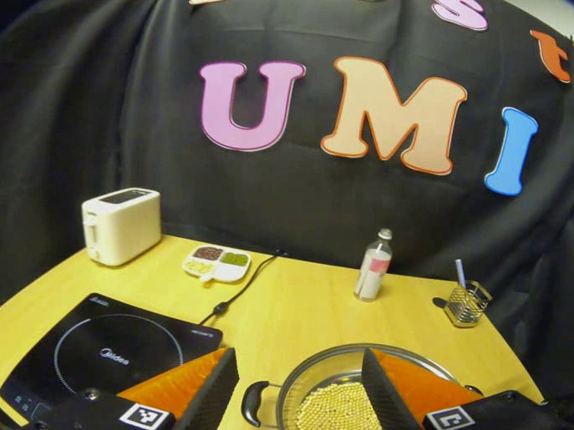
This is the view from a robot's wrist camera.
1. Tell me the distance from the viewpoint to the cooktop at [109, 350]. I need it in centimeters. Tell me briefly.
The camera sees the cooktop at [109, 350] at a depth of 26.2 centimetres.
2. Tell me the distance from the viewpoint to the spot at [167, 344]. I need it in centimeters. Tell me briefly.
The camera sees the spot at [167, 344] at a depth of 30.7 centimetres.
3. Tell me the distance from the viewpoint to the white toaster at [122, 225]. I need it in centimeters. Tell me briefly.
The camera sees the white toaster at [122, 225] at a depth of 54.2 centimetres.
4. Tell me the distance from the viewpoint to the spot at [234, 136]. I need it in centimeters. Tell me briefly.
The camera sees the spot at [234, 136] at a depth of 69.0 centimetres.
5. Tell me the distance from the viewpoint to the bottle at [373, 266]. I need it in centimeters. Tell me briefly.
The camera sees the bottle at [373, 266] at a depth of 54.2 centimetres.
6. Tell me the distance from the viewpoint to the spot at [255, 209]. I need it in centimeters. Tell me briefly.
The camera sees the spot at [255, 209] at a depth of 74.7 centimetres.
